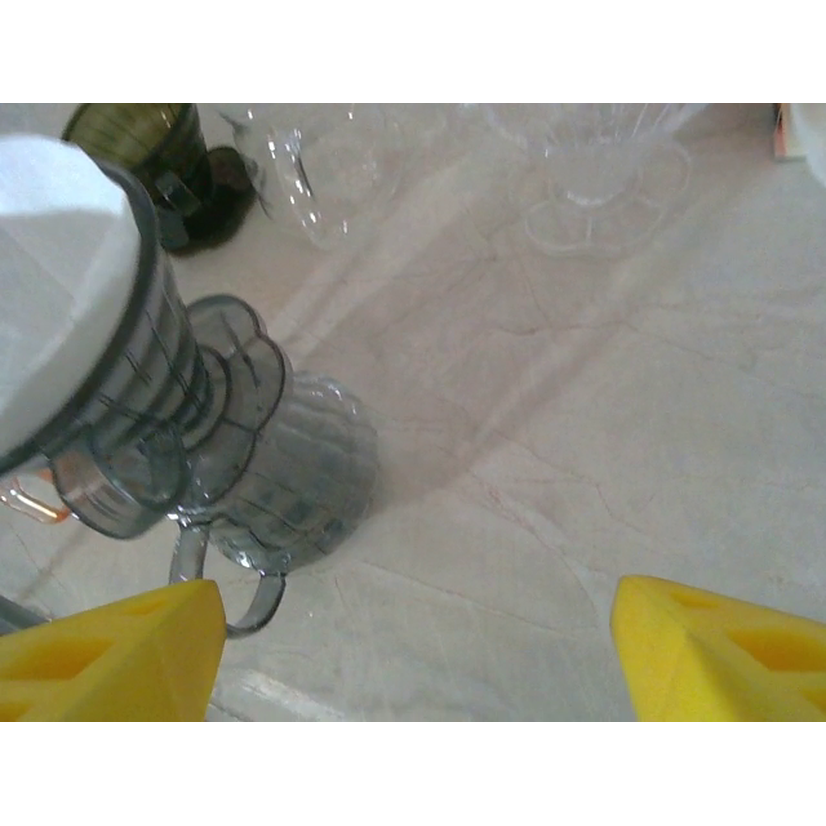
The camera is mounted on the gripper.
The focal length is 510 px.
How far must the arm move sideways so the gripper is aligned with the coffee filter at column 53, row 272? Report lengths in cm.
left: 8.3 cm

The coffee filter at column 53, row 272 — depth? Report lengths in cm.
11.5 cm

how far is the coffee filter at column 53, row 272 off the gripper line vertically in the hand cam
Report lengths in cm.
up: 5.1 cm

